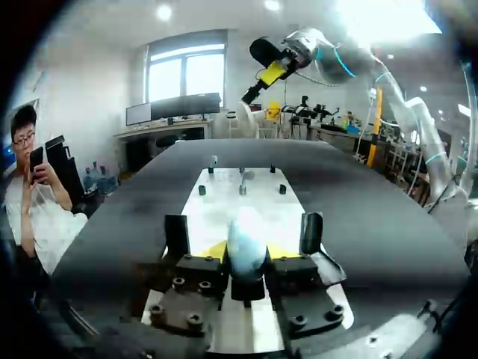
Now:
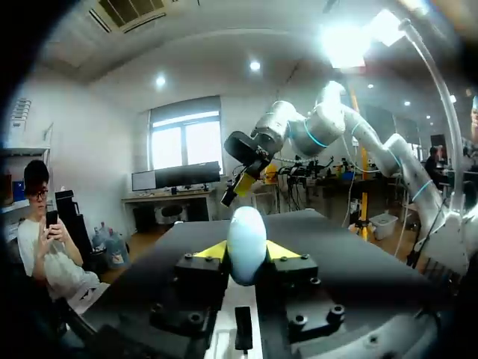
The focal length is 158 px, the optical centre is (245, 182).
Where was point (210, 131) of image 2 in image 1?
[214, 63]
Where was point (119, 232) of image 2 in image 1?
[111, 169]
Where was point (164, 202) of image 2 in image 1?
[159, 133]
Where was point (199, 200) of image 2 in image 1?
[197, 129]
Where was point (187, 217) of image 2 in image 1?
hidden
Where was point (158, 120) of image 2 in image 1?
[157, 53]
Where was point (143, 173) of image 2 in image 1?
[138, 107]
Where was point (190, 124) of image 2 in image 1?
[193, 56]
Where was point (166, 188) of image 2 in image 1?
[162, 120]
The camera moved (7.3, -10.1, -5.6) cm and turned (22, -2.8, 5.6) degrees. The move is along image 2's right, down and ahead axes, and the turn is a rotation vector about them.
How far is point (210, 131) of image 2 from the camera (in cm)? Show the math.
In image 1: (214, 63)
Lens distortion: too large to triangulate
Depth by eye ≈ 283.0 cm
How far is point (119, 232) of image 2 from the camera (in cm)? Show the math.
In image 1: (111, 169)
Lens distortion: too large to triangulate
Depth by eye ≈ 191.3 cm
